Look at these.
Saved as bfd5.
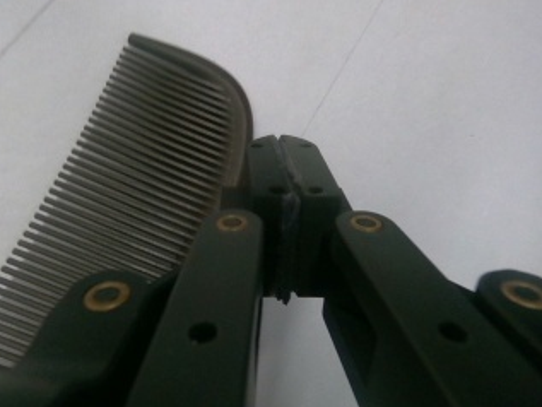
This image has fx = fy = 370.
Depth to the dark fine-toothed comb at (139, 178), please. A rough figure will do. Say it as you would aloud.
eleven centimetres

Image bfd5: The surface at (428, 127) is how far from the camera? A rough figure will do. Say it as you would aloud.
fourteen centimetres

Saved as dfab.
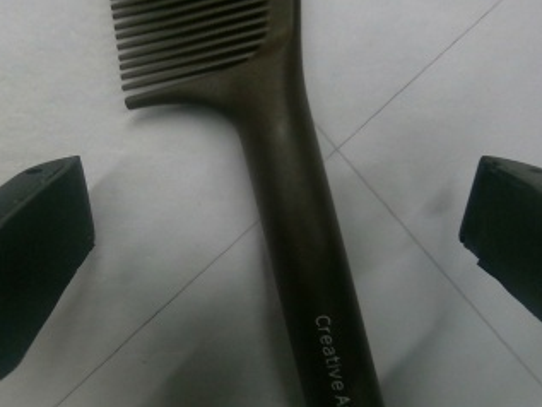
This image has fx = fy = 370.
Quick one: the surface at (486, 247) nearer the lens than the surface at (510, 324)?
yes

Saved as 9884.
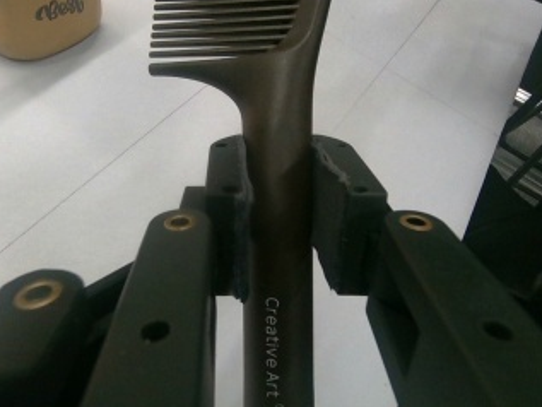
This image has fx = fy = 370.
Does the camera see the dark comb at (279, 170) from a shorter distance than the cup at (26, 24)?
yes

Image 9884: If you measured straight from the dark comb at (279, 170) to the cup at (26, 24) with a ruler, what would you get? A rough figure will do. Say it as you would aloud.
twenty-one centimetres

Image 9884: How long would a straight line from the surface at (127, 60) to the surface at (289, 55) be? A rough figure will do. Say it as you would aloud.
twenty-one centimetres

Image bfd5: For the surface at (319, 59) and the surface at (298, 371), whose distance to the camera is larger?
the surface at (319, 59)

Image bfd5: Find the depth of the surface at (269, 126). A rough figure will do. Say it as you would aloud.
thirteen centimetres

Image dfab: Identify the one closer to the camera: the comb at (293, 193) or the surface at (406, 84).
the comb at (293, 193)

